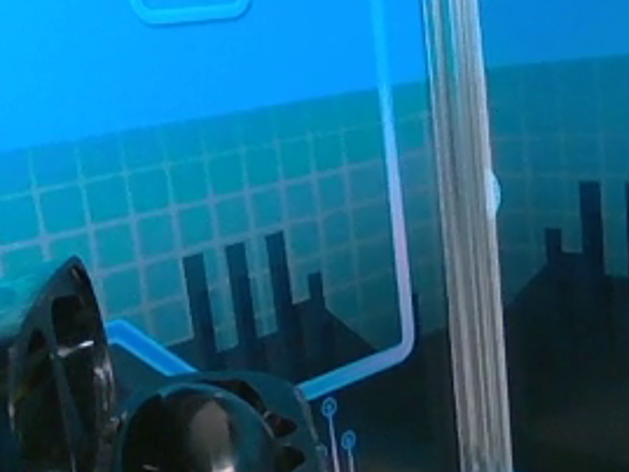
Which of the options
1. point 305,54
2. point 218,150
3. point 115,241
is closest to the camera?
point 115,241

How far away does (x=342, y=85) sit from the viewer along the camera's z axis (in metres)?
0.828

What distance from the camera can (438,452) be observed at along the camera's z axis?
94.4cm

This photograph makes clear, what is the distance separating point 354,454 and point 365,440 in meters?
0.018

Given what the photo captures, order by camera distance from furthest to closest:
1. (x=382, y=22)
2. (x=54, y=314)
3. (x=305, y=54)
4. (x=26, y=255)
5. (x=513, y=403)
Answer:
(x=513, y=403) → (x=382, y=22) → (x=305, y=54) → (x=26, y=255) → (x=54, y=314)

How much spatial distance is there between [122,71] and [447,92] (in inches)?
13.60

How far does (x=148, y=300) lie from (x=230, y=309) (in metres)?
0.081

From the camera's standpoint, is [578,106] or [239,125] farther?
[578,106]

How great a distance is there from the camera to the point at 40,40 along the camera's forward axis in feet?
2.067

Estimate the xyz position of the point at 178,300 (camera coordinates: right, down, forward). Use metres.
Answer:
(-0.109, 0.051, 0.720)

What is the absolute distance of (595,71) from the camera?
2.654ft

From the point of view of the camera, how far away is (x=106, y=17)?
2.178 ft

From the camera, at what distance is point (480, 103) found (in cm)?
88.9

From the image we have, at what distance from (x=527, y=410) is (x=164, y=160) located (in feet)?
1.537

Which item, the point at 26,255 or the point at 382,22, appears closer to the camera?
the point at 26,255

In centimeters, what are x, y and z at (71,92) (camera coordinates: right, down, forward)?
(-17.6, -10.4, 64.8)

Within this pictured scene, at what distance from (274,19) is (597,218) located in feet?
1.096

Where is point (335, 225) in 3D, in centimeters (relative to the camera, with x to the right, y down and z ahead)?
(1.7, -0.9, 83.0)

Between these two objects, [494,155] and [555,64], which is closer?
[555,64]

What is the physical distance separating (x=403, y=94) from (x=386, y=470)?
362 millimetres

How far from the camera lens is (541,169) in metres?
0.866

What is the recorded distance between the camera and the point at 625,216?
0.817 metres

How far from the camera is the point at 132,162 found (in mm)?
685
